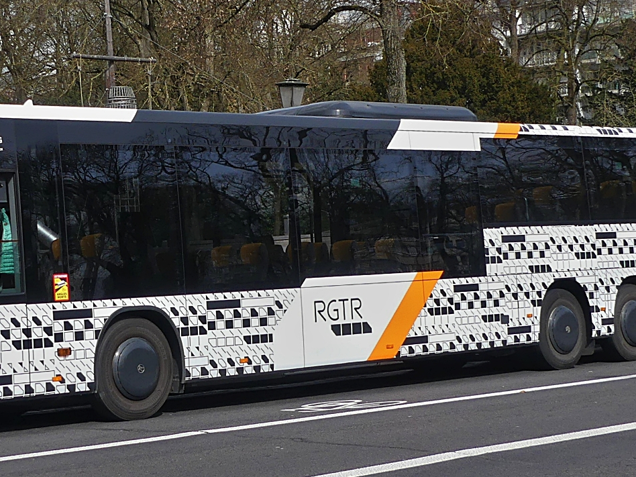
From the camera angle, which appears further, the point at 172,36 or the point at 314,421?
the point at 172,36

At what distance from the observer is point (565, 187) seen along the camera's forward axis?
56.6 feet

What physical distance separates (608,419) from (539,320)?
17.6 ft

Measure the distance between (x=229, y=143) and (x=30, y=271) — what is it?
2.94 metres

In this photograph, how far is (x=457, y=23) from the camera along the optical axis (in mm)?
24330

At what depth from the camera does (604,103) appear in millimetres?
49526

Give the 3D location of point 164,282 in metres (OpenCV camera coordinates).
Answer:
(-1.56, 0.45, 12.92)

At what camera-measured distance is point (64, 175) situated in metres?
12.3

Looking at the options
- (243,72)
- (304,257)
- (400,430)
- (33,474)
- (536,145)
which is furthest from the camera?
(243,72)

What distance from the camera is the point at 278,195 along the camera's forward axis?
556 inches

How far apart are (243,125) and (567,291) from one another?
563cm

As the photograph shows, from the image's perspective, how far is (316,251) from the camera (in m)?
14.3

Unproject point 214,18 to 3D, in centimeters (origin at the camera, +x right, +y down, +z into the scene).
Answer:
(-204, -434, 2506)

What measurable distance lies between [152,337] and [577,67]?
4240 centimetres

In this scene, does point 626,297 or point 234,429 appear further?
point 626,297

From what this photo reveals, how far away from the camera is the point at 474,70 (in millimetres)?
44997

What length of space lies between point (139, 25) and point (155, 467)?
35.2 m

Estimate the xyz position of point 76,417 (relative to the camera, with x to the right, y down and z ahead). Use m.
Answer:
(-2.56, 1.90, 13.42)

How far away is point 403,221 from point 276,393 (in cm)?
257

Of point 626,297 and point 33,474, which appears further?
point 626,297

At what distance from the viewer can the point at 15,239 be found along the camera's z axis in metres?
11.8

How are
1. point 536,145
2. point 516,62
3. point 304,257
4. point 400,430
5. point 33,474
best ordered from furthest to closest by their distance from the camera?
point 516,62 → point 536,145 → point 304,257 → point 400,430 → point 33,474

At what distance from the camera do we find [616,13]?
53.3 metres
